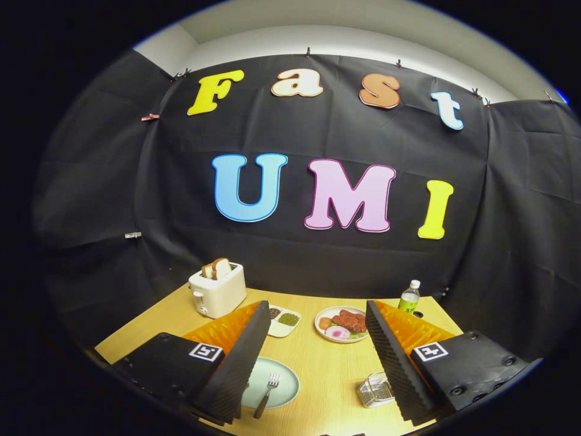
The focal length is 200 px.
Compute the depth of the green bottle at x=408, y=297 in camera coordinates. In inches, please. 18.0 in
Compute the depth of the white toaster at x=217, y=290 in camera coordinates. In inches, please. 22.2 in
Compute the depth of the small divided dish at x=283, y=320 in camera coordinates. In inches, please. 22.8 in
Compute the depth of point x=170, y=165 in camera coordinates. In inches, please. 31.8 in
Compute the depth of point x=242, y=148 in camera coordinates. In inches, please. 29.3 in
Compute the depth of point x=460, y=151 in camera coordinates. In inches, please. 23.8 in
